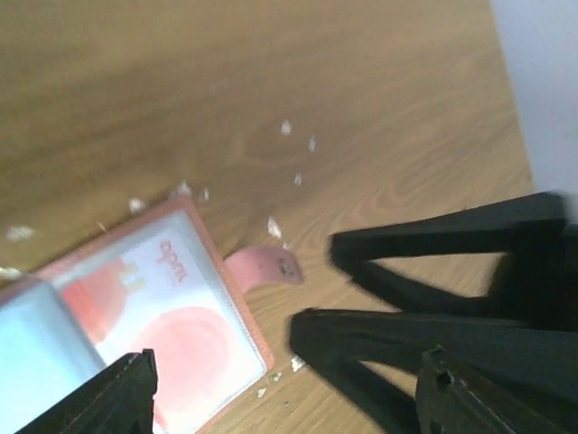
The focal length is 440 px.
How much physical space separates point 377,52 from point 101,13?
8.07 inches

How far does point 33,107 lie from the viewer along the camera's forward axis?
6.85 inches

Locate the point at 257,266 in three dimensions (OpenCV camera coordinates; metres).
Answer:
(-0.017, 0.027, 0.238)

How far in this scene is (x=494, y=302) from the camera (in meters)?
0.15

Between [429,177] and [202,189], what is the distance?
214 mm

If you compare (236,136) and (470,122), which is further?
(470,122)

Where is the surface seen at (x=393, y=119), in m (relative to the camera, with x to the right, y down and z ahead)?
(0.081, -0.075, 0.337)

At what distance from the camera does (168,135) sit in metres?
0.21

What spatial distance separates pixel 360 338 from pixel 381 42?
0.917 ft

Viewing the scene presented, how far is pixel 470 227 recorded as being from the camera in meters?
0.14

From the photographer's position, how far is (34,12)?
0.18 meters

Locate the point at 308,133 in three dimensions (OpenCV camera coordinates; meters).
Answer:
(0.012, -0.052, 0.275)

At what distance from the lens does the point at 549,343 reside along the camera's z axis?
95 mm

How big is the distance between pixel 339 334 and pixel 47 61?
0.16 metres

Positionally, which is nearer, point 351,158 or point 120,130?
point 120,130

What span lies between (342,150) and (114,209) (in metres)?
0.16

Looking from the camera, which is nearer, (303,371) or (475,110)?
(303,371)

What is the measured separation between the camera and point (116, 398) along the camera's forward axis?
3.07 inches

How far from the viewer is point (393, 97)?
0.34m

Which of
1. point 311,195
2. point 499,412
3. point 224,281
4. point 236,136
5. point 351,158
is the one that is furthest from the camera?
point 351,158

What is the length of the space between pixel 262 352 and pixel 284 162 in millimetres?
109

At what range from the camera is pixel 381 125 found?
1.068 ft

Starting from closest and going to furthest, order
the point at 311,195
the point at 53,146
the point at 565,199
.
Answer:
1. the point at 565,199
2. the point at 53,146
3. the point at 311,195
